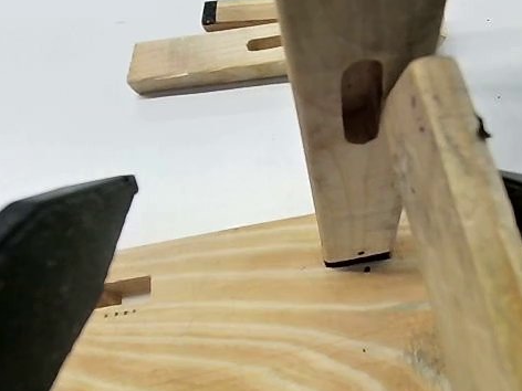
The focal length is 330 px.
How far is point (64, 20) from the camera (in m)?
0.326
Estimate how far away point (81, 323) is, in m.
0.073
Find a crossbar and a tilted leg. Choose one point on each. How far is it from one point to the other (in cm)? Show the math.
Crossbar: pixel (461, 249), depth: about 6.0 cm
Tilted leg: pixel (351, 51), depth: about 7.5 cm
Difference across the image: about 4.4 cm
Depth difference = 7.5 - 6.0 = 1.5 cm
Distance = sqrt(difference across the image^2 + depth difference^2) = sqrt(4.4^2 + 1.5^2) = 4.6 cm
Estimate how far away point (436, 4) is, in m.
0.071
